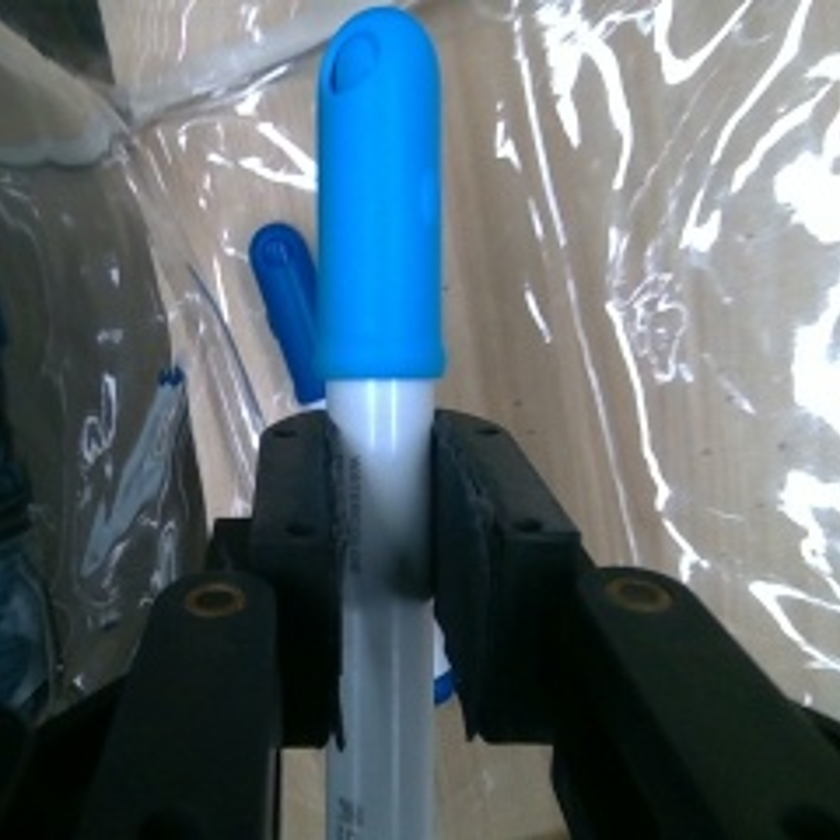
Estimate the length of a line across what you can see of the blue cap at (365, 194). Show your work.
True size ~ 1.7 cm
Edges: (320, 194), (439, 194)
Apparent size = 439 - 320 = 119 px
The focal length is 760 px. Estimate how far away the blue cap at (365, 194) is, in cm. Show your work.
Distance = focal length * true size / apparent size = 760 * 1.7 / 119 = 10.9 cm
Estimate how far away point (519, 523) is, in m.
0.08
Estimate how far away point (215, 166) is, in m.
0.21
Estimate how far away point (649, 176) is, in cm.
19.3
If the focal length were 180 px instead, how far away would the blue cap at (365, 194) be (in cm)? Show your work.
Distance = focal length * true size / apparent size = 180 * 1.7 / 119 = 2.6 cm
